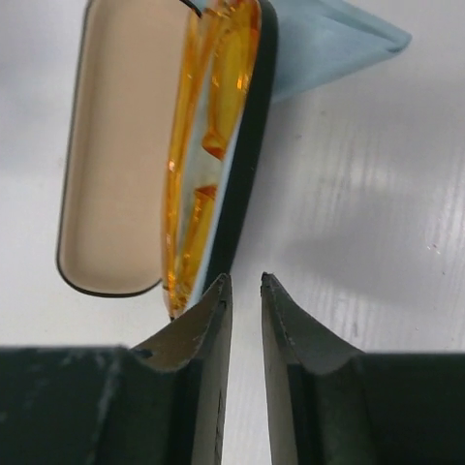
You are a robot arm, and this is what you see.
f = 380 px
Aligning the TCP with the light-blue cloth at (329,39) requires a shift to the right.
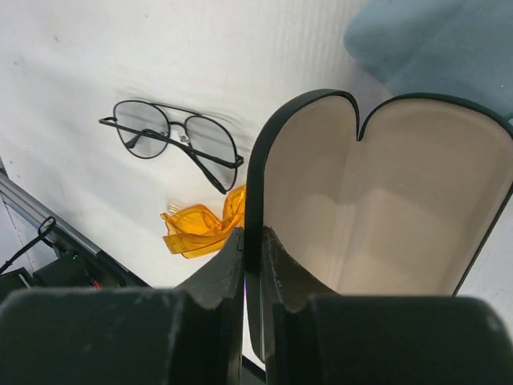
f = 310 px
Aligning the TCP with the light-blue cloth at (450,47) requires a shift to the right.
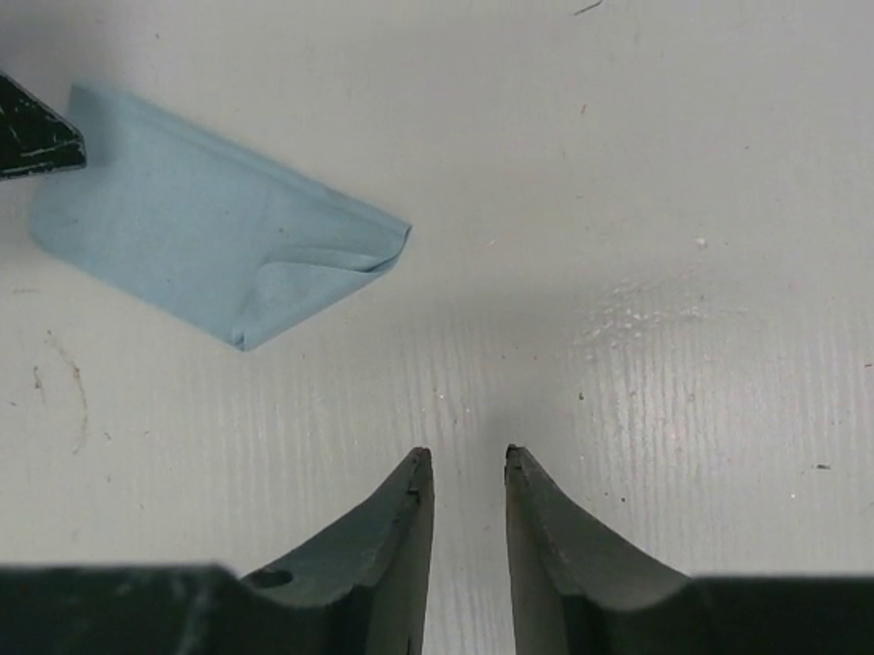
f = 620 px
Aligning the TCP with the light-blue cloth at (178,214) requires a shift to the left.
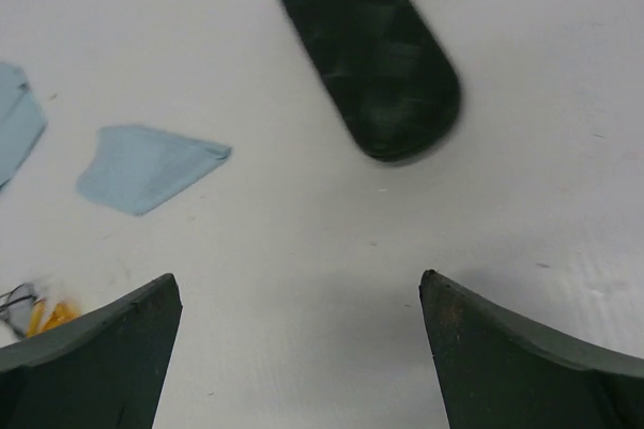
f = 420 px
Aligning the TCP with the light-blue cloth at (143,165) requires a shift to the left.
